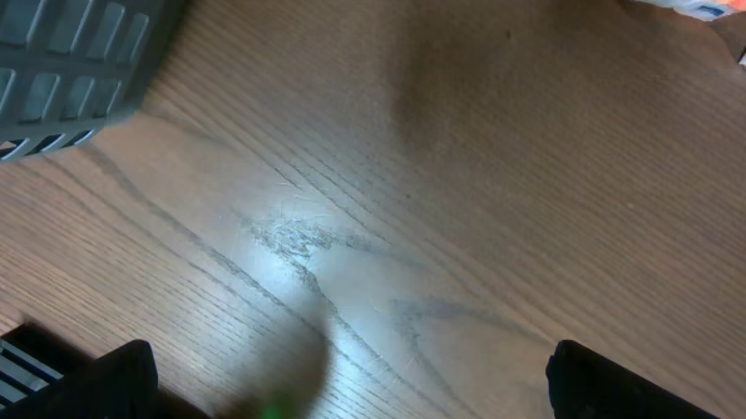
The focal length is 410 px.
> How far to go forward till I'm level with the grey basket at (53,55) in meters?
0.099 metres
> left/right + up/down from the tool axis to the grey basket
Answer in meters.
0.114 metres left; 0.061 metres up
